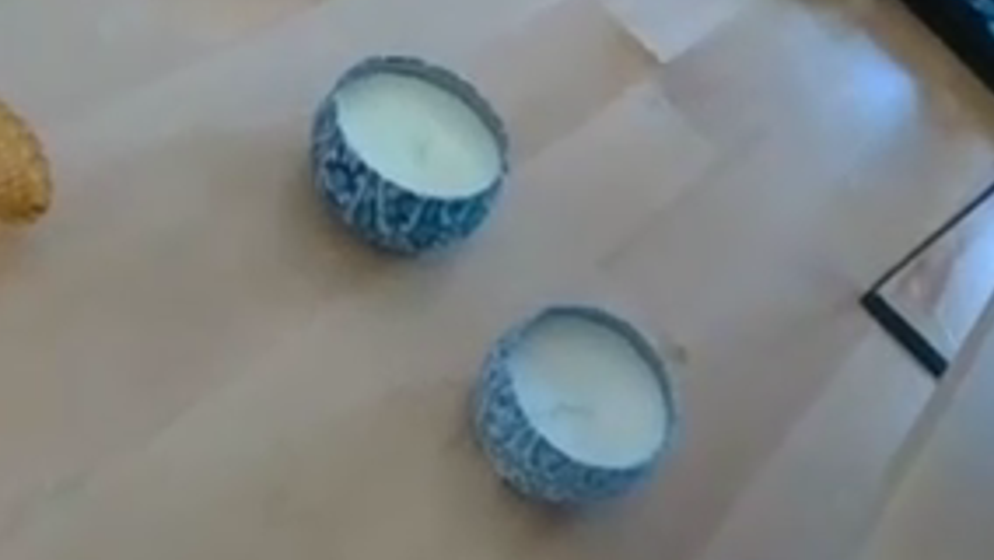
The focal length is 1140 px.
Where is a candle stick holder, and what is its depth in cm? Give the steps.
Pixel: (575, 414)
Edges: (530, 318), (619, 496)
Size in the image = √((619 − 530)² + (496 − 318)²) = 199 px
Actual size ≈ 6.2 cm
Depth = focal length × actual size ÷ size in the image = 1140 × 6.2 ÷ 199 = 35.5 cm
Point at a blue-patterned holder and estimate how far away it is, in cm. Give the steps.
Pixel: (414, 222)
Edges: (321, 112), (496, 200)
Size in the image = √((496 − 321)² + (200 − 112)²) = 196 px
Actual size ≈ 5.9 cm
Depth = focal length × actual size ÷ size in the image = 1140 × 5.9 ÷ 196 = 34.3 cm
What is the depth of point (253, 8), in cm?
39.6
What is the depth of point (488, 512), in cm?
35.2
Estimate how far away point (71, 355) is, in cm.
31.0
